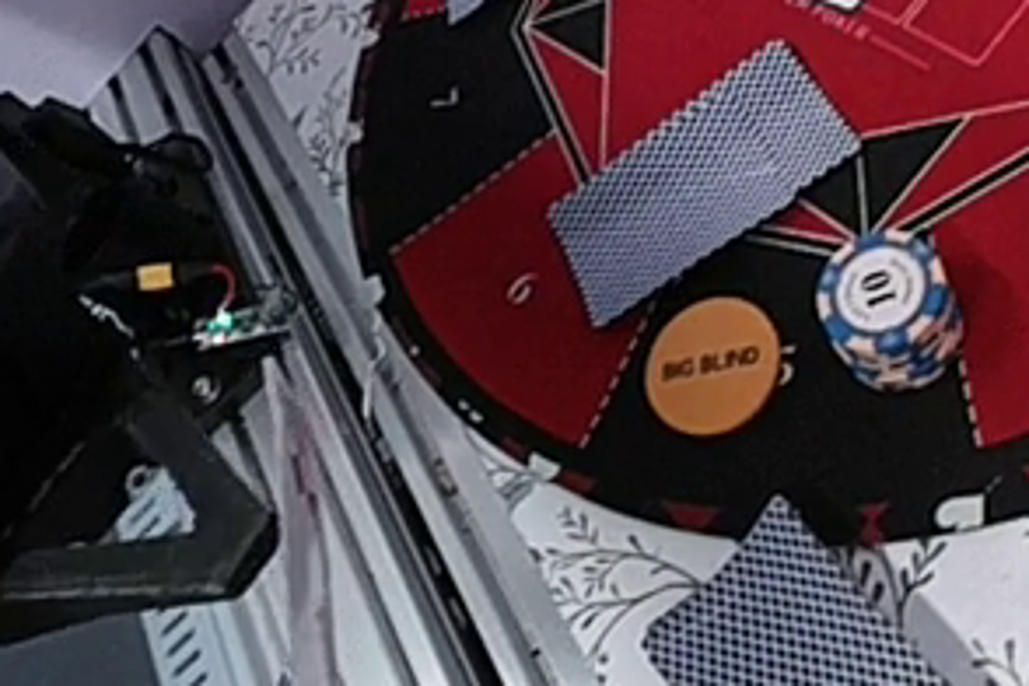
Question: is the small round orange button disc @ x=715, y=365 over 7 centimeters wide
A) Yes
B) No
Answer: B)

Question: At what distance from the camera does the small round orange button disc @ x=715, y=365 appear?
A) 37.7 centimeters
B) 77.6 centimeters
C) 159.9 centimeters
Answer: A)

